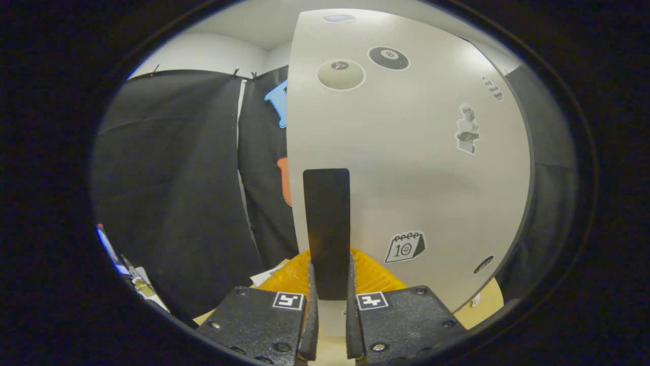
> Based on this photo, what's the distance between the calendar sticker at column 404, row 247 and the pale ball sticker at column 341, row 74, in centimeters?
23.5 centimeters
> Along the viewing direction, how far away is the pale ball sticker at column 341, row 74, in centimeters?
14.5 centimeters
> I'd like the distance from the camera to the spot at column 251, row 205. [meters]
1.050 meters
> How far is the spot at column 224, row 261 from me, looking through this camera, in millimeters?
821 millimeters
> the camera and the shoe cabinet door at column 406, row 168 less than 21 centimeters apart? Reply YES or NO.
YES
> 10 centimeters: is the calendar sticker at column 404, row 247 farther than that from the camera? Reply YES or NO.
YES
